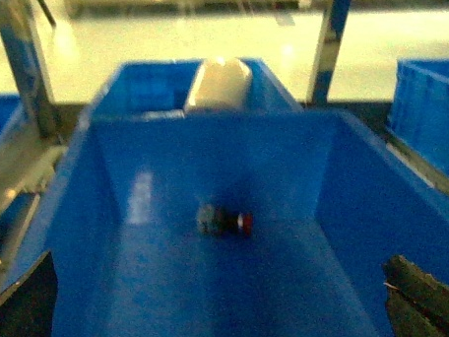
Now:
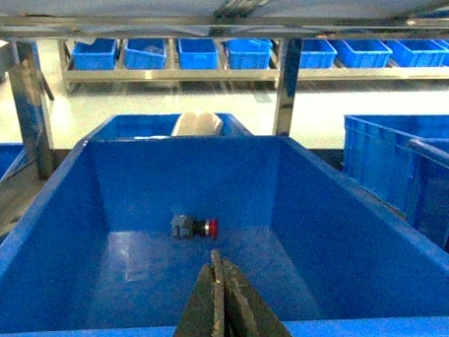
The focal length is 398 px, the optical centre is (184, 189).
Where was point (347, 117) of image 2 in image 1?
[401, 63]
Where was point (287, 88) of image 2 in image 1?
[333, 26]
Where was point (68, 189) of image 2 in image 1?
[67, 207]
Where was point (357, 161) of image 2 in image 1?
[411, 118]
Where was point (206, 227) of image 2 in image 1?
[239, 222]
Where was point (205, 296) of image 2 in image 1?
on the gripper
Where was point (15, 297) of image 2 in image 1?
out of view
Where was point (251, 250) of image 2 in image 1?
[292, 253]
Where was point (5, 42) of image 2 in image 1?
out of view
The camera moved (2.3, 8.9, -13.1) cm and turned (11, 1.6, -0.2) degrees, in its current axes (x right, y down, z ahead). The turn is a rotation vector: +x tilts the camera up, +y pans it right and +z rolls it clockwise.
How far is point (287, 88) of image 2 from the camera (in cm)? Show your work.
Match in image 1: (333, 26)
Lens distortion: small
Without the rotation = (333, 26) rotated by (-11, -1.6, 0.2) degrees = (313, 111)
Disparity in x = 313 − 287 = 26 px
Pixels from centre = 313 − 184 = 129 px
Depth = (focal length × move right − pixels from centre × move ahead) / disparity = (398 × 2.3 − 129 × (-13.1)) / 26 = (915.4 − (-1689.9)) / 26 = 2605.3 / 26 = 100.2 cm
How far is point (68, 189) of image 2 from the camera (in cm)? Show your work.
Match in image 1: (67, 207)
Lens distortion: small
Without the rotation = (67, 207) rotated by (-11, -1.6, 0.2) degrees = (51, 285)
Disparity in y = 285 − 189 = 96 px
Pixels from centre = 285 − 189 = 96 px
Depth = (focal length × move down − pixels from centre × move ahead) / disparity = (398 × 8.9 − 96 × (-13.1)) / 96 = (3542.2 − (-1257.6)) / 96 = 4799.8 / 96 = 50.0 cm
